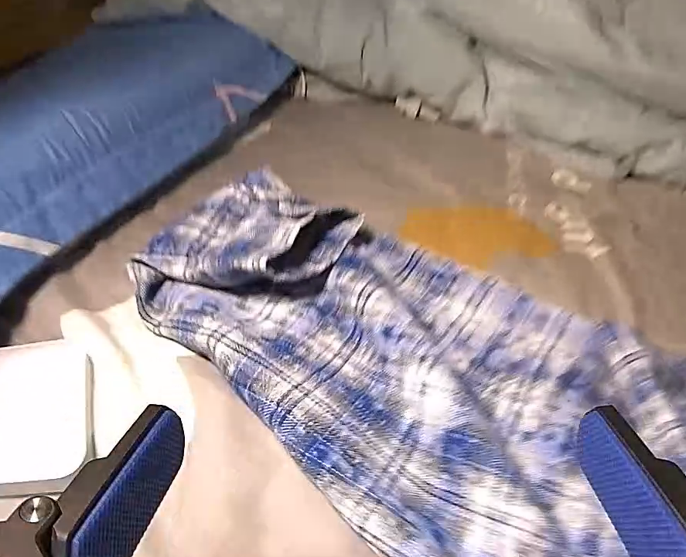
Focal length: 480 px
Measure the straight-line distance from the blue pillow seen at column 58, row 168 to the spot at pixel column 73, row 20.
roughly 490 millimeters
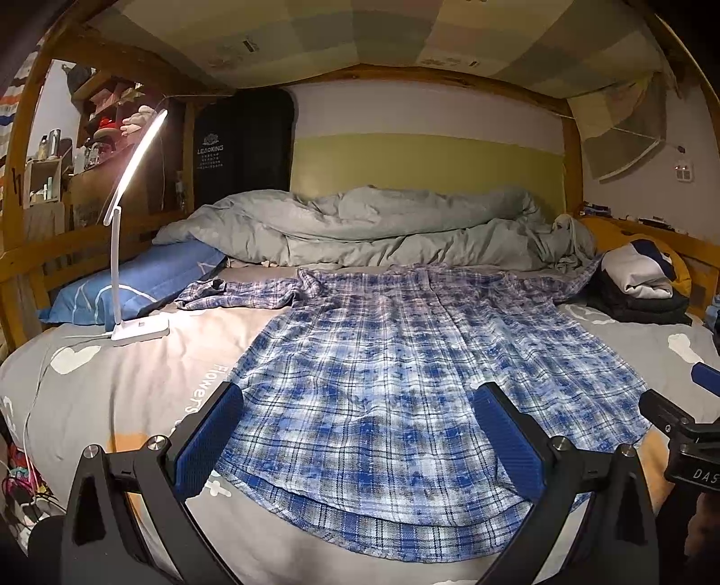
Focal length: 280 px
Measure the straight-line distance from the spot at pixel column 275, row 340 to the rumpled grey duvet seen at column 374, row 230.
roughly 569 millimeters
